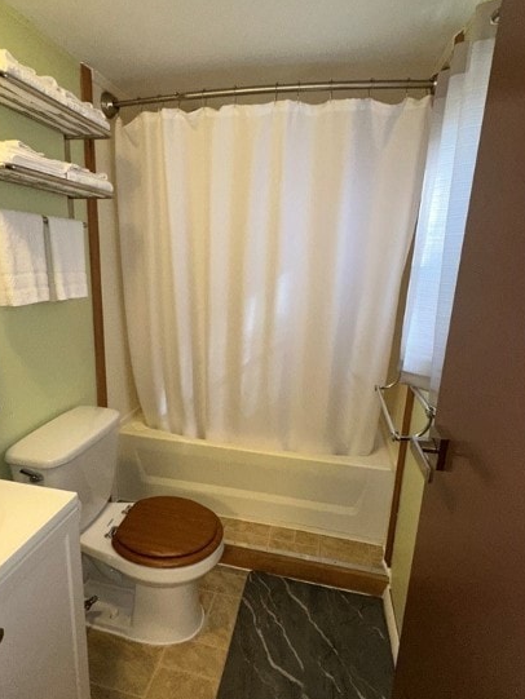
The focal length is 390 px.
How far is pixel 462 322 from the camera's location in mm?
792

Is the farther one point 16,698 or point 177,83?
point 177,83

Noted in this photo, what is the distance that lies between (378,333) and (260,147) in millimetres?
1003

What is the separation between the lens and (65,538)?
0.95 m

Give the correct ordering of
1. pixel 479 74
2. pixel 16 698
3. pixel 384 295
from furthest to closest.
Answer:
pixel 384 295 → pixel 479 74 → pixel 16 698

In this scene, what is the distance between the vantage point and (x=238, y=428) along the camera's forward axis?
209 centimetres

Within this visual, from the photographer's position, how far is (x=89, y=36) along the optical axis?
1.39 meters

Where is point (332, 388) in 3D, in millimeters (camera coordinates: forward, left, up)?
(1981, -341, -192)

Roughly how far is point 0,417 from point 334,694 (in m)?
1.52

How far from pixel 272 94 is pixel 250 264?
791 mm

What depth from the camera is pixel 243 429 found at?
208 centimetres

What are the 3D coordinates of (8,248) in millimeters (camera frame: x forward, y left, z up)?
(1131, 779, 308)

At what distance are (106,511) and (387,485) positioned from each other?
129cm

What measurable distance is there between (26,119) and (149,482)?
175 centimetres

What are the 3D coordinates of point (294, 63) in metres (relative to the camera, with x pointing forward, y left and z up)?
(1.67, -0.13, 1.22)

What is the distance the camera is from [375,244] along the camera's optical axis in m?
1.78

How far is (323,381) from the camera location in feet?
6.45

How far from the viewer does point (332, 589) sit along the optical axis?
1.85 meters

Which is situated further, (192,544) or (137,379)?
(137,379)

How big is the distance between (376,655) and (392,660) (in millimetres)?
57

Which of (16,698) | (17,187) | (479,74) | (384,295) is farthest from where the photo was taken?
(384,295)

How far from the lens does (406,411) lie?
5.60 feet

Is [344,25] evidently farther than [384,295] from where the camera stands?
No
